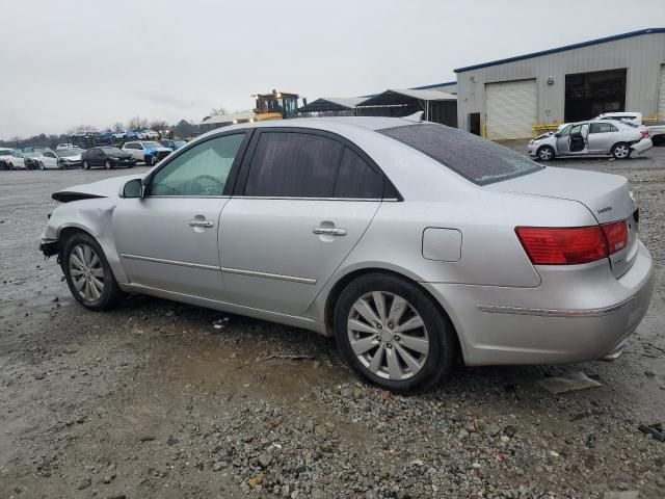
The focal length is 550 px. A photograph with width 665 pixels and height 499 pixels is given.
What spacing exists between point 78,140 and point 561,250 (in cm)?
6051

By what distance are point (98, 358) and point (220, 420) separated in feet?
4.70

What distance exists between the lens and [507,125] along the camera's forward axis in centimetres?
3522

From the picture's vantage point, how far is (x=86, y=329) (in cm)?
461

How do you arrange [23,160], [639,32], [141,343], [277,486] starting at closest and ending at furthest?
[277,486] < [141,343] < [639,32] < [23,160]

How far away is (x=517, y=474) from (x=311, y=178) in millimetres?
2056

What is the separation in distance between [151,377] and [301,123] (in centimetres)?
200

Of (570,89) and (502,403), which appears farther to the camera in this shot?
(570,89)

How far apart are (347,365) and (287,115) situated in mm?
23895

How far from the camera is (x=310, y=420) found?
3062 mm

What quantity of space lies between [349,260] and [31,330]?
312 cm

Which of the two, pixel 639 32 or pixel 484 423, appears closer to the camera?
pixel 484 423

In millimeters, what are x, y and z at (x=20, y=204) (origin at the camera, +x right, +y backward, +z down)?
(-9119, -16000, -1320)

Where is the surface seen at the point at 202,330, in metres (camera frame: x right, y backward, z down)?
(-1.06, -4.46, 0.66)

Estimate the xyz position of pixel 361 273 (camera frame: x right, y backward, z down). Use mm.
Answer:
(168, -3227, 144)

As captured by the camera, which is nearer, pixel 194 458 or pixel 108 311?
pixel 194 458

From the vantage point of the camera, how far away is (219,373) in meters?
3.69

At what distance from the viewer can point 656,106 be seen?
30.3 m

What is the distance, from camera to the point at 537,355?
9.21 ft

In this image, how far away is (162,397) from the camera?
340cm

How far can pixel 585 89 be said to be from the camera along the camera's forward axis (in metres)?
33.4

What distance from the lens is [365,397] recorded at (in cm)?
326

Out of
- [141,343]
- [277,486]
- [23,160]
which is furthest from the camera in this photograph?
[23,160]
